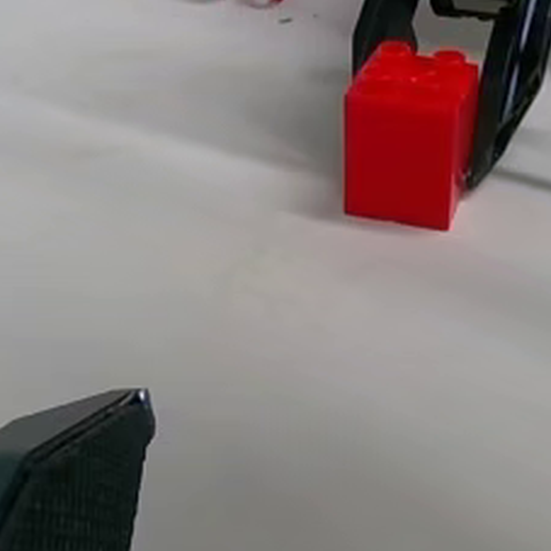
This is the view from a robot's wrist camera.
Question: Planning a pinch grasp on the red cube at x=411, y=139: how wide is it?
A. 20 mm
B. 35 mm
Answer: B

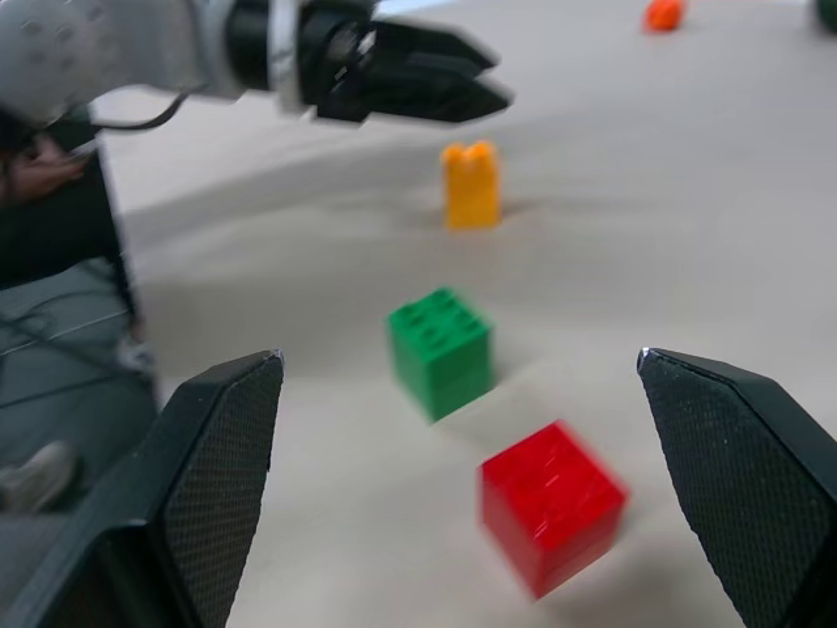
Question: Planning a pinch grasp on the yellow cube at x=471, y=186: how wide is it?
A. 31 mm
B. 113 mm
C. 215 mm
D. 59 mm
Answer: A

